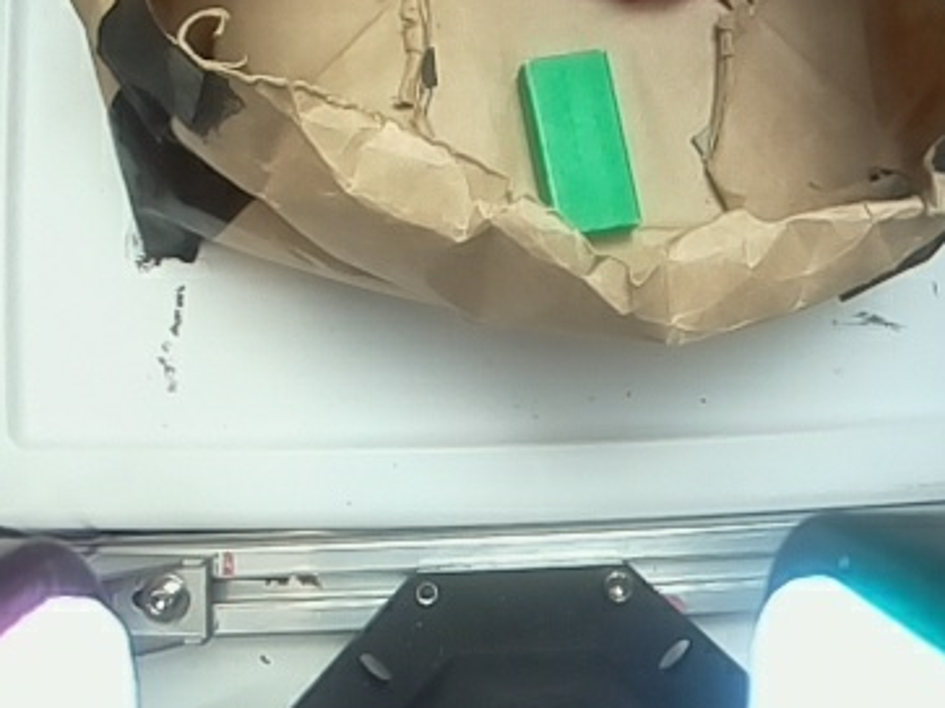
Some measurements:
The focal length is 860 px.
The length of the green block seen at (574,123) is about 0.06 m.
